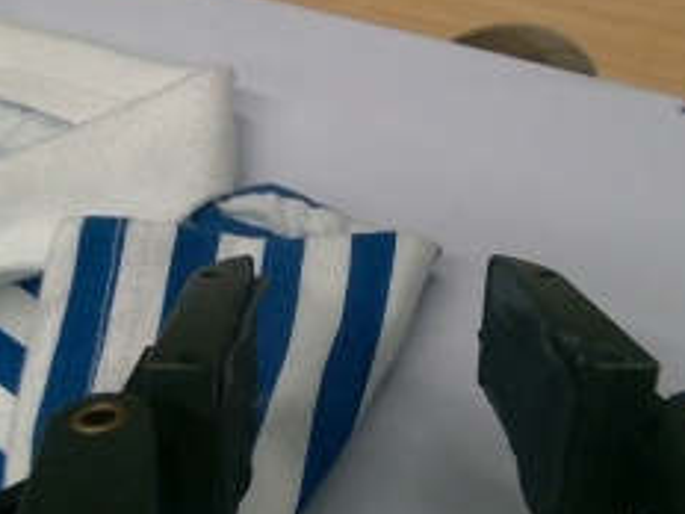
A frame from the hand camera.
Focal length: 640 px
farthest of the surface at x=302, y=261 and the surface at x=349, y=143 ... The surface at x=349, y=143
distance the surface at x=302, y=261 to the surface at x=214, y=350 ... 7 centimetres
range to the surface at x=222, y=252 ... 14 centimetres
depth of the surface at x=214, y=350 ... 7 centimetres
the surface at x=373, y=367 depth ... 12 centimetres
